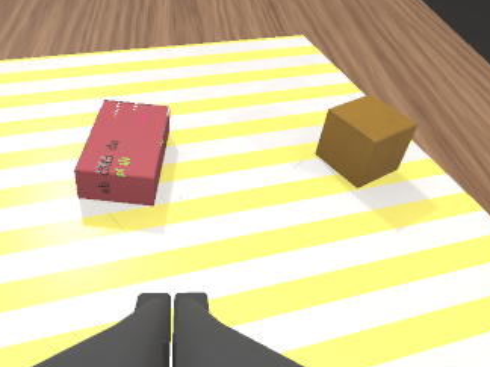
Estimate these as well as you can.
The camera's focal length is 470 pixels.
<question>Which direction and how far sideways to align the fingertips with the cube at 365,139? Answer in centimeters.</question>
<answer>right by 11.0 cm</answer>
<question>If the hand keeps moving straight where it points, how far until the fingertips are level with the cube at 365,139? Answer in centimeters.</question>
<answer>roughly 15.2 cm</answer>
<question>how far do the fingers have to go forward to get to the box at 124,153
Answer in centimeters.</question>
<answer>roughly 14.8 cm</answer>
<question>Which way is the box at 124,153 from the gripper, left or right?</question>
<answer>left</answer>
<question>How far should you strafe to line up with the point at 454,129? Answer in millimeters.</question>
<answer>right by 208 mm</answer>
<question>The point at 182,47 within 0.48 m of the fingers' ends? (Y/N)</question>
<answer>Y</answer>
